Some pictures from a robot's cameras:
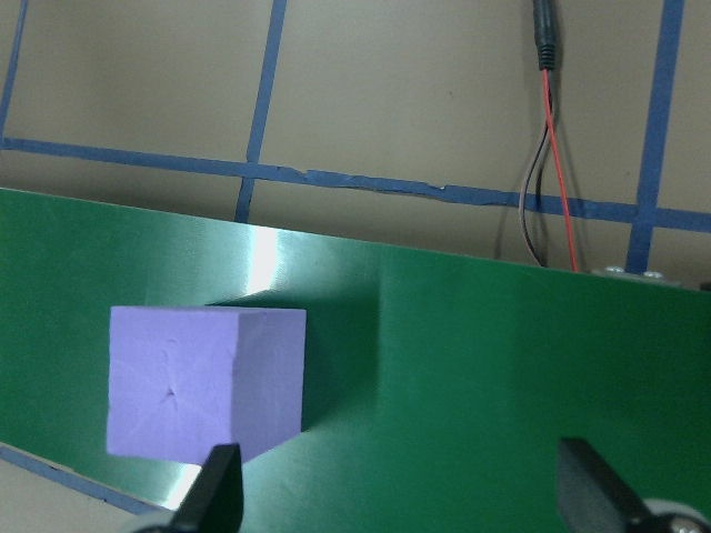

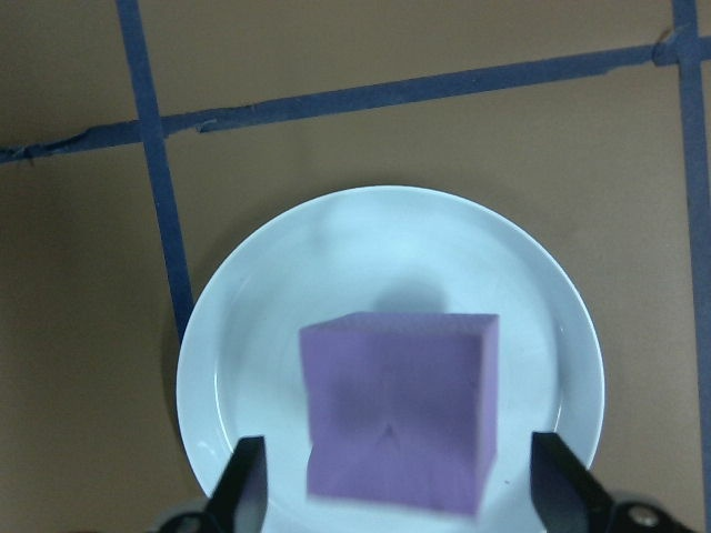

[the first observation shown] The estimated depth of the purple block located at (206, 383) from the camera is 20 cm.
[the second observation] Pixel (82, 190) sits 24 cm from the camera.
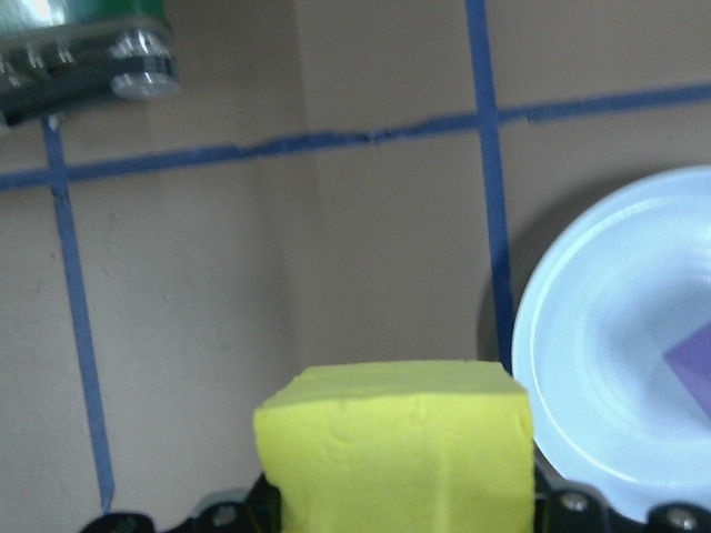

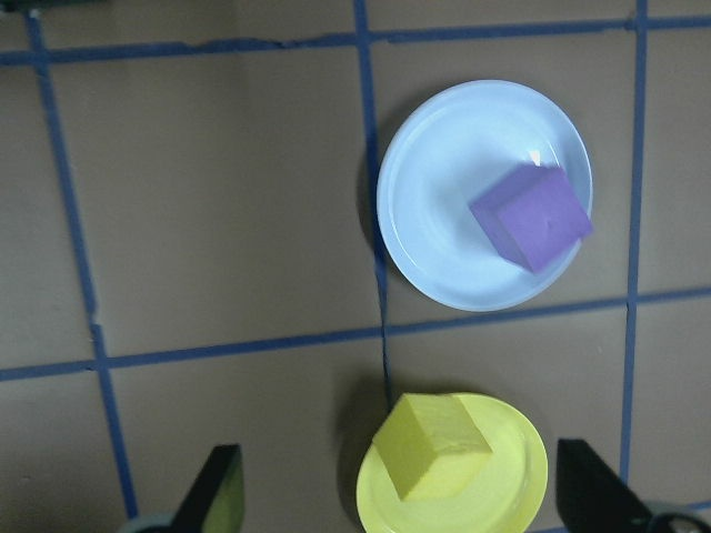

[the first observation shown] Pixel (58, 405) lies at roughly 28 cm from the camera.
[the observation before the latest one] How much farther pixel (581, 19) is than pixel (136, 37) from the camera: 5 cm.
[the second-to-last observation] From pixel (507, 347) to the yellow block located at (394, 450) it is 17 cm.
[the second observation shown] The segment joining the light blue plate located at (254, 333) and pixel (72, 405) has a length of 10 cm.
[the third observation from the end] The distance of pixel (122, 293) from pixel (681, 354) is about 27 cm.
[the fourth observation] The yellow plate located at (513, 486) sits 51 cm from the camera.
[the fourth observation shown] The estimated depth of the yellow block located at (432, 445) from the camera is 40 cm.
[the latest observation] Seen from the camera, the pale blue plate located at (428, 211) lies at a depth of 44 cm.
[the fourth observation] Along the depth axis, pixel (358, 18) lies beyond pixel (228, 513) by 27 cm.
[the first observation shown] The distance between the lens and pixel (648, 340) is 20 cm.
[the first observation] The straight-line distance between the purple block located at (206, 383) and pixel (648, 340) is 17 cm.
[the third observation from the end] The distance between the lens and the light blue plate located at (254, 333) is 24 cm.
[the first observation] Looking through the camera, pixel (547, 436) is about 21 cm away.
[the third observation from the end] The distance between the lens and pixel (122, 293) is 24 cm.
